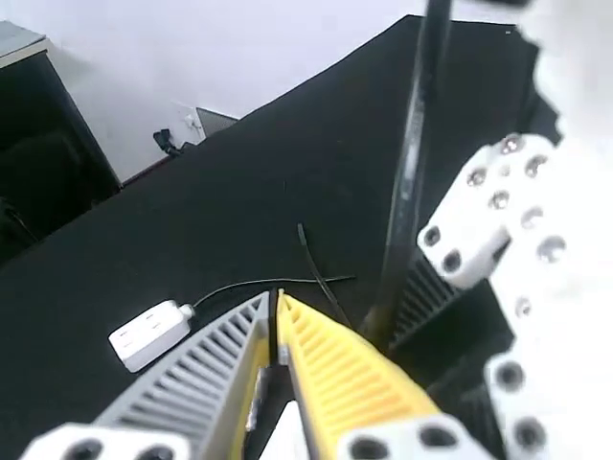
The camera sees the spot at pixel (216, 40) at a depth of 0.996 m.
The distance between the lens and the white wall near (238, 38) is 0.954 m.
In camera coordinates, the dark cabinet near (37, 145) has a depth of 0.940 m.
